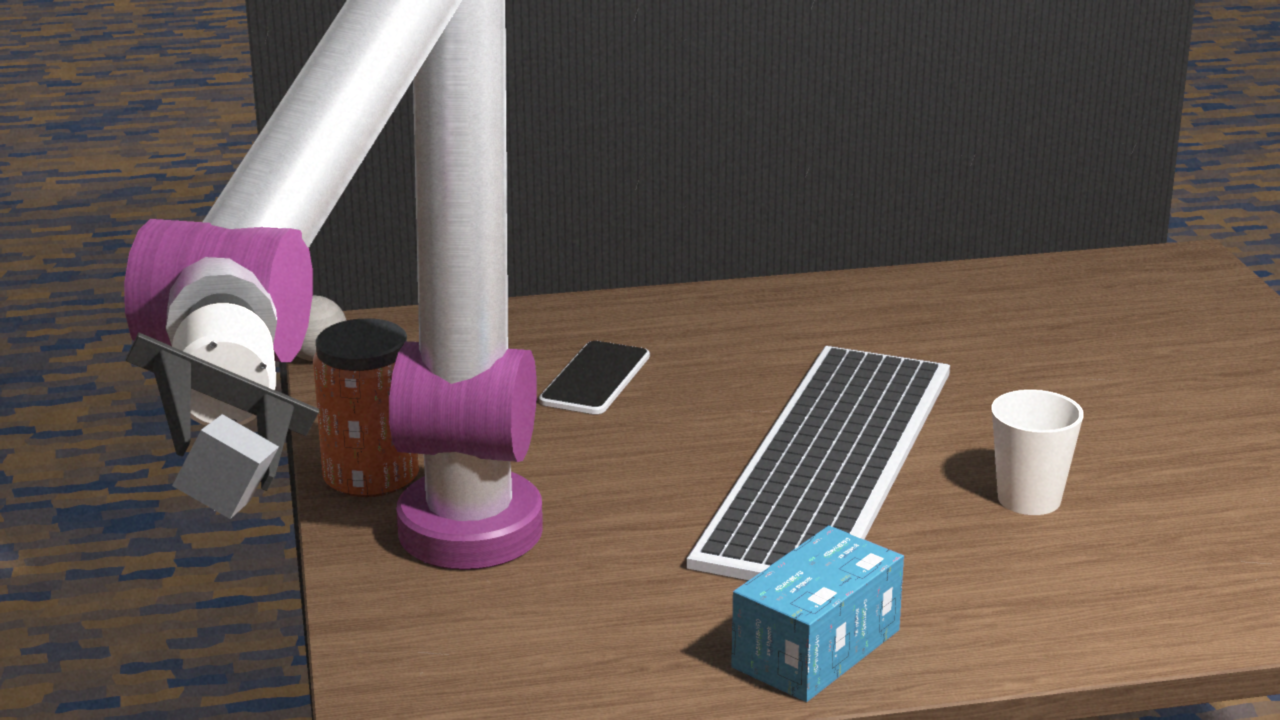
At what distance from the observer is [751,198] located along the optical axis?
2419mm

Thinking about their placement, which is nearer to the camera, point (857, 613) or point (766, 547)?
point (857, 613)

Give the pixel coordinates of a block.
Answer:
(225,466)

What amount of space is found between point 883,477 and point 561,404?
0.34 metres

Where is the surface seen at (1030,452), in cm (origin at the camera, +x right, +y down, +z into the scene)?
(34.0, 8.1, 179.4)

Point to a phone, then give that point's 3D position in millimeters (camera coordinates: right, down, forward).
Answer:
[594, 377], at (-46, 18, 2059)

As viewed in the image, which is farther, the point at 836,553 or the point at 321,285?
the point at 321,285

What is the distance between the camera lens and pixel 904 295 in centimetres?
225.1

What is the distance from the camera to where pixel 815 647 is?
1.57 meters

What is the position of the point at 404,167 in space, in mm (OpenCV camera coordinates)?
(-266, -217, 2322)

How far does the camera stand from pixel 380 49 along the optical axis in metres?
1.52

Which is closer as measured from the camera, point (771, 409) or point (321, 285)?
point (771, 409)

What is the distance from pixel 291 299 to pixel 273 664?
61.35 inches

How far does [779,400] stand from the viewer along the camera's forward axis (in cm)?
203.0

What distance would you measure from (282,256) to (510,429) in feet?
1.07

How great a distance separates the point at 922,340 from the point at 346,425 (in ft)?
2.12

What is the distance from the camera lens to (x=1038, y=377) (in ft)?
6.80

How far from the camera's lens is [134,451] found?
348.0 cm

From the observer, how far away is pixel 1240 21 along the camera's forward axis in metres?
5.62
